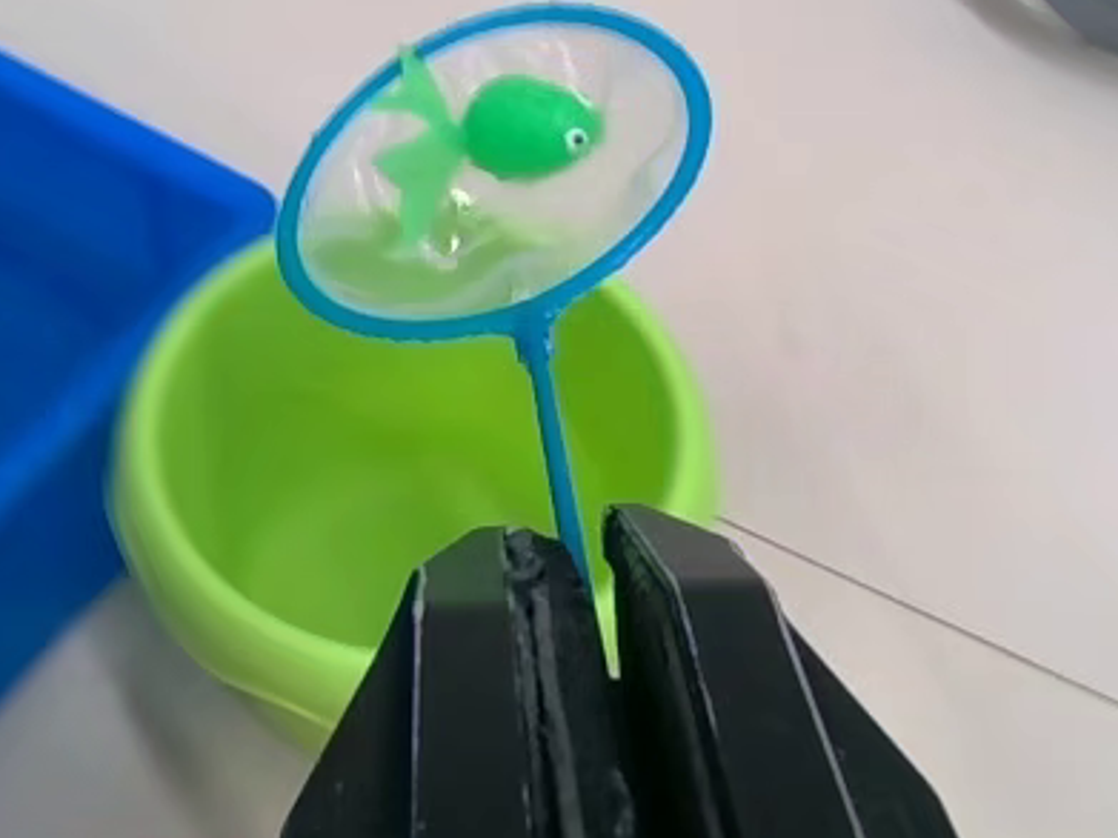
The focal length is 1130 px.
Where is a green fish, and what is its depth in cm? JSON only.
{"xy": [524, 127], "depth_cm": 18.5}
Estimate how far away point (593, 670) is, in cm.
7.1
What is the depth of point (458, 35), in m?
0.223
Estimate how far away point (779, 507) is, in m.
0.329
